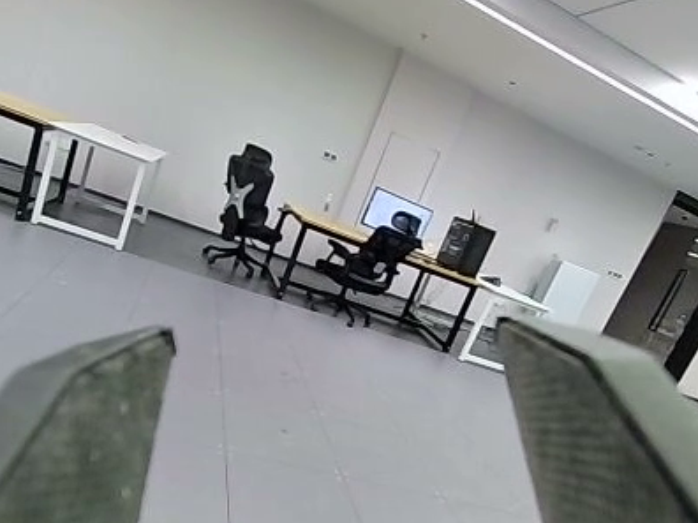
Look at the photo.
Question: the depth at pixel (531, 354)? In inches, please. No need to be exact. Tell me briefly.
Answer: Around 3 inches.

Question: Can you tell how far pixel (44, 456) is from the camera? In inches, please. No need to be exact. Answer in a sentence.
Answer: I'd estimate 2 inches.

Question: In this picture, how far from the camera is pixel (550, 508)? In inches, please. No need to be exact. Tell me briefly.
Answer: Maybe 3 inches.

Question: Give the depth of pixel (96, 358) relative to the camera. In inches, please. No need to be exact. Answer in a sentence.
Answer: I'd estimate 3 inches.

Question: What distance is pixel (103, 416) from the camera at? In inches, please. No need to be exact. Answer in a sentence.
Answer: I'd say 3 inches.

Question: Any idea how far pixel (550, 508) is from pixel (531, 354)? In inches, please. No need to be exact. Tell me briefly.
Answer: About 1 inch apart.

